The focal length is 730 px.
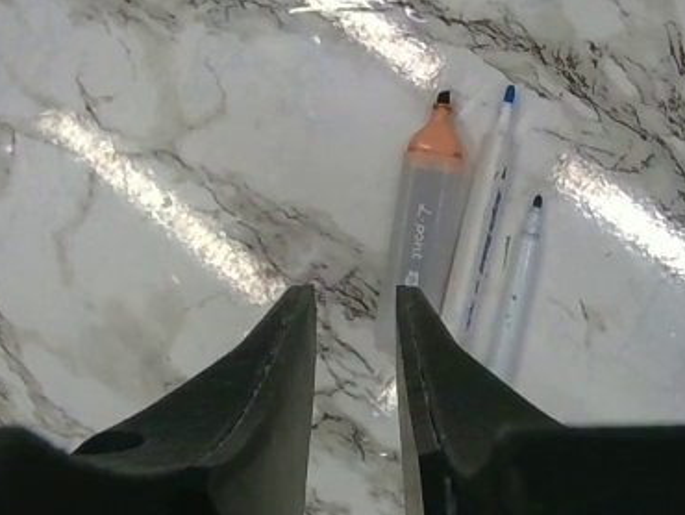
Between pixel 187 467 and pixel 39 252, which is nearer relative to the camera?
pixel 187 467

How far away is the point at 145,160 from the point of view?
31.2cm

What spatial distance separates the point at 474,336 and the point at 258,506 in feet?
0.662

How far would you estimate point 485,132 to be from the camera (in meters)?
0.279

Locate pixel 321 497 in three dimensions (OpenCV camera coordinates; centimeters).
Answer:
(-0.8, 9.8, 30.5)

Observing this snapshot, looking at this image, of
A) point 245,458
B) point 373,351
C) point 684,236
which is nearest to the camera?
point 245,458

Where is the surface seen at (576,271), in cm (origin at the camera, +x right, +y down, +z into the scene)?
(9.0, 0.5, 27.7)

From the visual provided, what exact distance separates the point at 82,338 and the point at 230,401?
10.02 inches

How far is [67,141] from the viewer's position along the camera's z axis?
32.0cm

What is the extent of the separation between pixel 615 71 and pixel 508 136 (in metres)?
0.048

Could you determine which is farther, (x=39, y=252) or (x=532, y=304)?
(x=39, y=252)

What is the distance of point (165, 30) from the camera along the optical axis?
0.307 metres

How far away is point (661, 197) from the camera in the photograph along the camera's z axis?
0.878 ft

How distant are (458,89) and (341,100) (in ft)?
0.155

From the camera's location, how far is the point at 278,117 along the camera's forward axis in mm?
298

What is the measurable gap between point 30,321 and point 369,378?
0.153 metres

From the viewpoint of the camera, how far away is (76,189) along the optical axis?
12.62 inches

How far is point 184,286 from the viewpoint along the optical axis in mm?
312

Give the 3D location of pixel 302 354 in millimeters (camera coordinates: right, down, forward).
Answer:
(-7, 18, 137)

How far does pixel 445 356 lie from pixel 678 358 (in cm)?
20.2

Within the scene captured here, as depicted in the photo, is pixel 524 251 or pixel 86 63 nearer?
pixel 524 251

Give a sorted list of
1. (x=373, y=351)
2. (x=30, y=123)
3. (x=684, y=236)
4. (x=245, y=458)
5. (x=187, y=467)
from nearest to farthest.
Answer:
(x=187, y=467) < (x=245, y=458) < (x=684, y=236) < (x=373, y=351) < (x=30, y=123)

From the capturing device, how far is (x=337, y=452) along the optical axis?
11.91 inches
